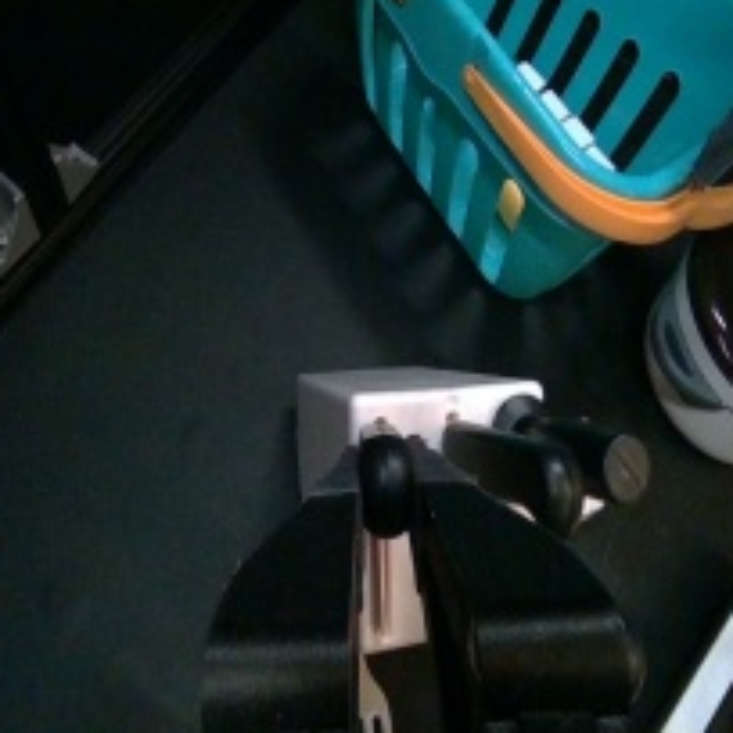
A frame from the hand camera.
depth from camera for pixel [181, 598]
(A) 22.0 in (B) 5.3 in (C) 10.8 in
C
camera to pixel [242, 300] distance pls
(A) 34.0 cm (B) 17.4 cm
A
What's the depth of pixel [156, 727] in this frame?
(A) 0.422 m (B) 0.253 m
B
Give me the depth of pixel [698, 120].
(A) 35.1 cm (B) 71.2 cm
A
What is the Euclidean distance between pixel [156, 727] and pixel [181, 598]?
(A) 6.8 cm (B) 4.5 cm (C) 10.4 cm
B
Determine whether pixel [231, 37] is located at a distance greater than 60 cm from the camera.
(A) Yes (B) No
B
